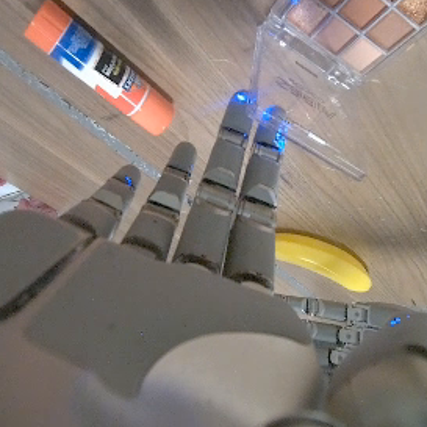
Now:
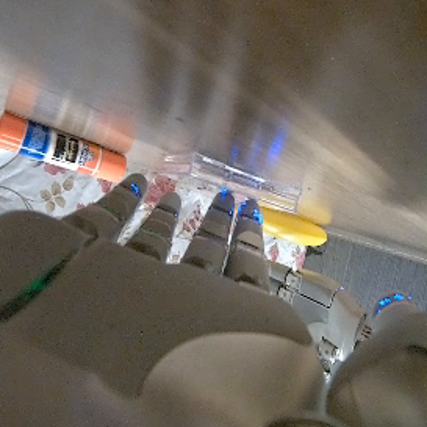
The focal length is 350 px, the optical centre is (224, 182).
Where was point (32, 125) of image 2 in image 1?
[77, 23]
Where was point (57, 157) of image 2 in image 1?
[100, 68]
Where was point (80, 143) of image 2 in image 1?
[129, 66]
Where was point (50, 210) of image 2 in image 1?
hidden
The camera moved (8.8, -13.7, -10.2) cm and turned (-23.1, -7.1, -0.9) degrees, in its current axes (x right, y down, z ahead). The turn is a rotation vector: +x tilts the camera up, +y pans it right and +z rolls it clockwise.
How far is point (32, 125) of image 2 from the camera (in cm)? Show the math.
Same point in image 1: (77, 23)
Lens distortion: small, but non-square pixels can throw off triangulation
Estimated depth ≈ 28.2 cm
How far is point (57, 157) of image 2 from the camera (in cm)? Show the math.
Same point in image 1: (100, 68)
Lens distortion: small, but non-square pixels can throw off triangulation
Estimated depth ≈ 29.6 cm
